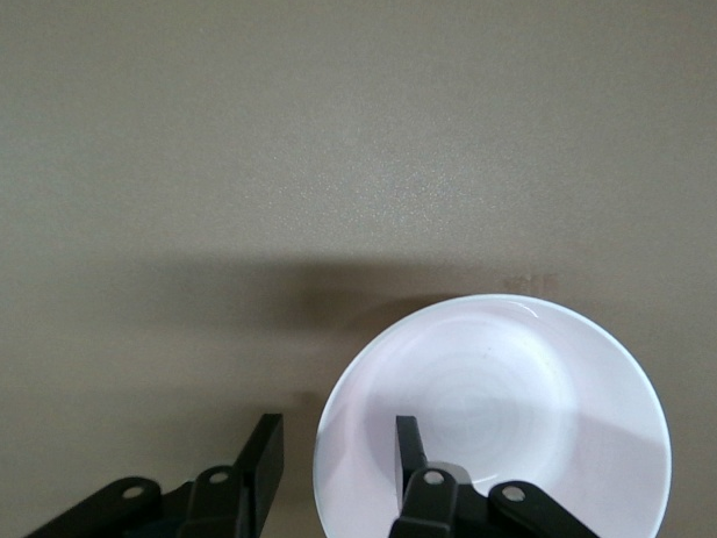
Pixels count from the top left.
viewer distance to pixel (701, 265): 0.18 meters.
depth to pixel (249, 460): 0.13 meters.
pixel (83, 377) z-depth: 0.19 meters.
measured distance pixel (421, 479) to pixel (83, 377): 0.16 meters.
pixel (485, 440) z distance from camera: 0.19 meters.
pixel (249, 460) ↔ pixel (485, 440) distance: 0.11 meters.
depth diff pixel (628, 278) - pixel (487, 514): 0.08 meters.
